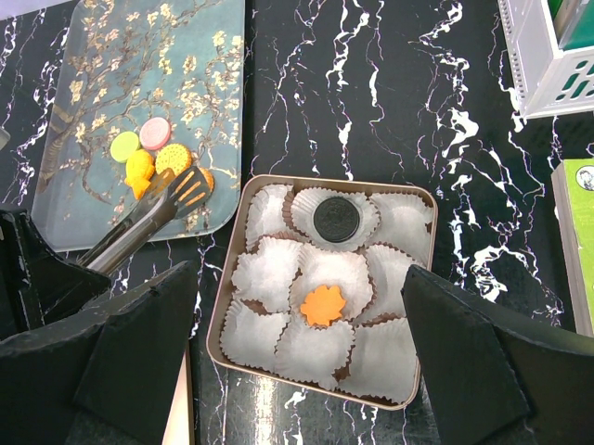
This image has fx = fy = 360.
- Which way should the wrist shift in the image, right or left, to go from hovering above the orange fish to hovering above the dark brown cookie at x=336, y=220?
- right
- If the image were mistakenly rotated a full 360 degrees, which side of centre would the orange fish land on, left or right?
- left
